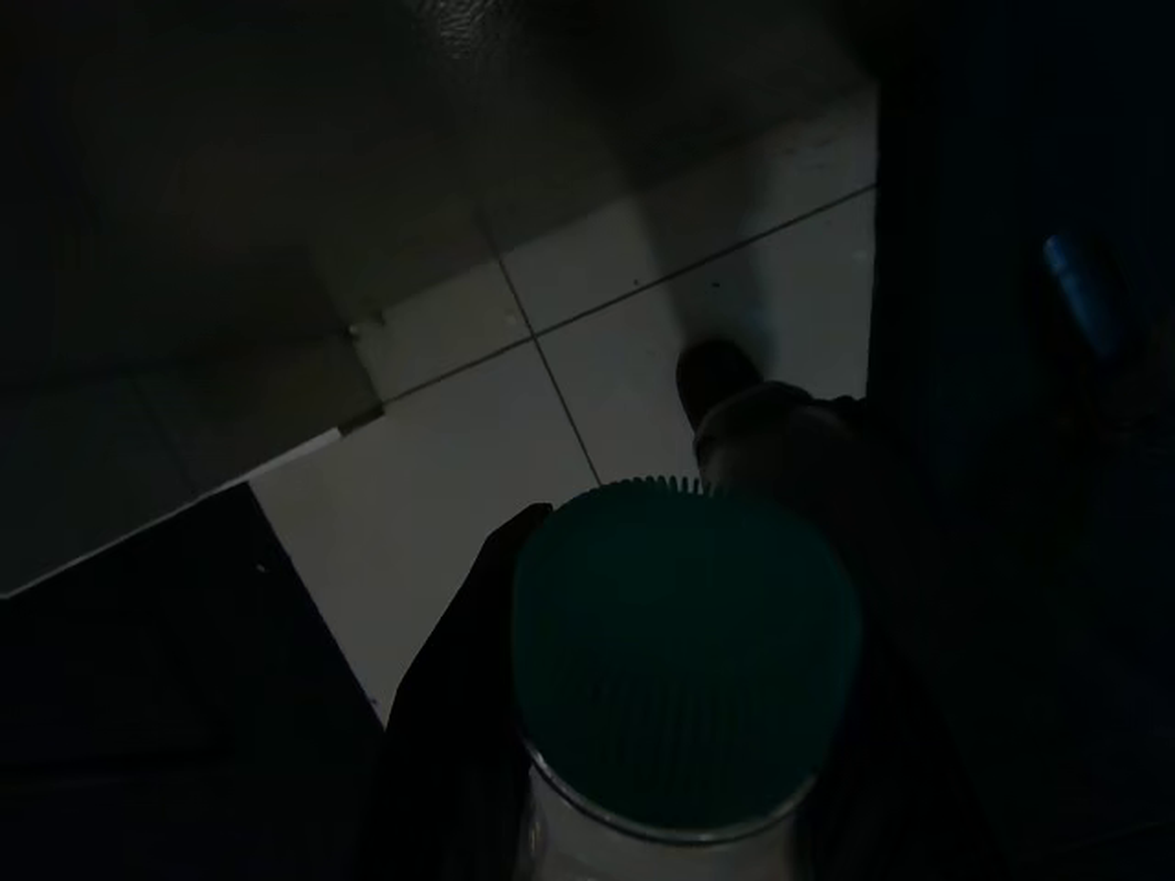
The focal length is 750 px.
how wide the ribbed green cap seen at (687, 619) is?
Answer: 31 mm
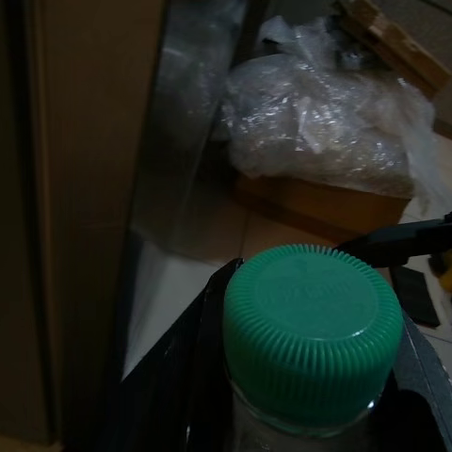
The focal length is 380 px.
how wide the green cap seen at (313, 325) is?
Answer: 30 mm
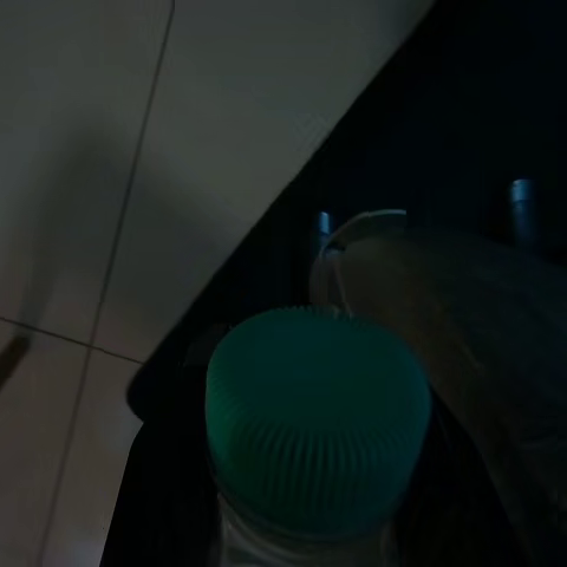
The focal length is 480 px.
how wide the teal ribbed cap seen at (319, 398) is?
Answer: 30 mm
